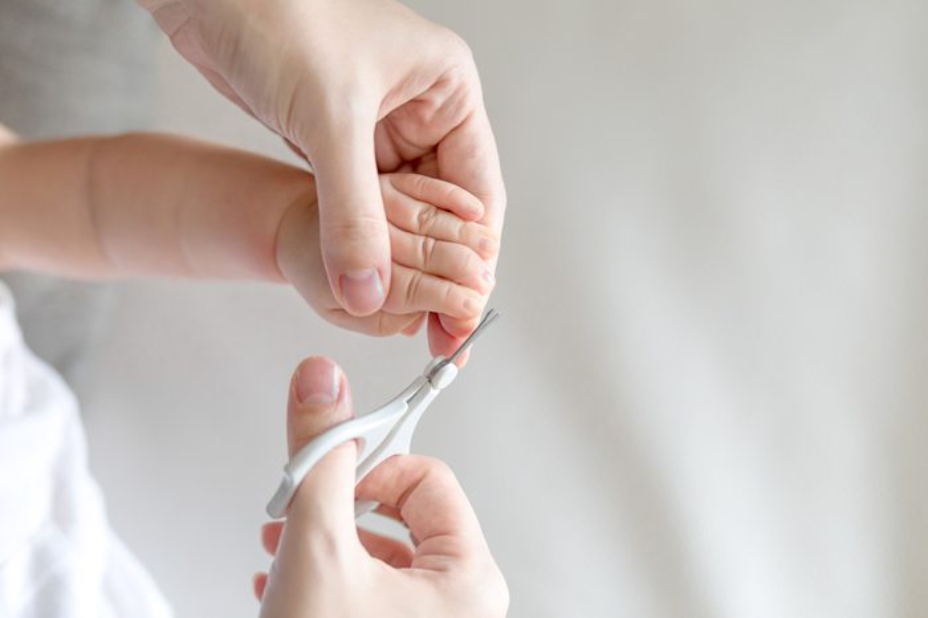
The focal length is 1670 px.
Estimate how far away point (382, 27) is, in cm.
51.6
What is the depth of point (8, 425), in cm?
60.0
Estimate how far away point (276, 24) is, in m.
0.506
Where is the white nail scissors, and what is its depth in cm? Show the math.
Position in the image: (377, 429)
Endpoints: (268, 513), (499, 314)
Apparent size = sqrt((499 - 268)**2 + (513 - 314)**2) = 305 px
Actual size ~ 8.7 cm
Depth = focal length * actual size / apparent size = 1670 * 8.7 / 305 = 47.6 cm
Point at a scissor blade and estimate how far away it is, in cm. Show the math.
Position in the image: (476, 333)
Endpoints: (450, 361), (496, 310)
Apparent size = sqrt((496 - 450)**2 + (361 - 310)**2) = 69 px
Actual size ~ 2.0 cm
Depth = focal length * actual size / apparent size = 1670 * 2.0 / 69 = 48.4 cm
